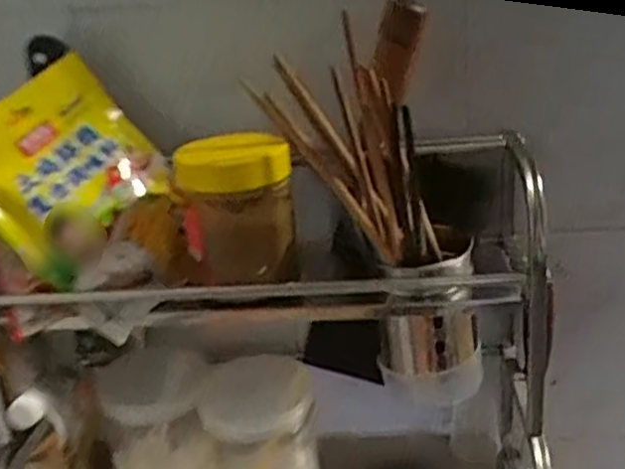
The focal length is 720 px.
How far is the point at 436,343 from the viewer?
0.516m

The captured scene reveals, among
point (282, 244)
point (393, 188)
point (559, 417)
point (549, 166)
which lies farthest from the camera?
point (559, 417)

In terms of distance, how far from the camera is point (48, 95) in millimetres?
540

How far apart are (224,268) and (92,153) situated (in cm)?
12.9

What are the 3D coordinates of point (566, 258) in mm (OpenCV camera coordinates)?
(220, 21, 629)

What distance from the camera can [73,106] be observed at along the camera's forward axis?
53.4 centimetres

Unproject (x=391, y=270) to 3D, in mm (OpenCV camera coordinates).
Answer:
(56, 26, 513)

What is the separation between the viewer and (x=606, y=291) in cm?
66.5

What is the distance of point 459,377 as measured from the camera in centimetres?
53.5

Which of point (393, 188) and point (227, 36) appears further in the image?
point (227, 36)

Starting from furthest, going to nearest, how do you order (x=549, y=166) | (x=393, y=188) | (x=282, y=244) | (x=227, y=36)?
(x=549, y=166) > (x=227, y=36) > (x=282, y=244) > (x=393, y=188)

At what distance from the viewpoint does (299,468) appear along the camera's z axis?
1.774ft

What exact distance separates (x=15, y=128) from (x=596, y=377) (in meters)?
0.590

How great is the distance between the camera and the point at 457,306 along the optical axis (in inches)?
19.70

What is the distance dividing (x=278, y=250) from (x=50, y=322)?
0.174m

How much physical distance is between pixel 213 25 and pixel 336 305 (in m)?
0.242

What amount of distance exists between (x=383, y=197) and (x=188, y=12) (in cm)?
23.8

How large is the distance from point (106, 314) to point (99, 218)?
70 millimetres

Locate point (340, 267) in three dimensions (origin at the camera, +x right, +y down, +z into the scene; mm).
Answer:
(20, 24, 528)

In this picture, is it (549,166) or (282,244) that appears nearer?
(282,244)

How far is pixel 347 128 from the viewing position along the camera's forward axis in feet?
1.514

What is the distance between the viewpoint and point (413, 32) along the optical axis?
0.504 metres
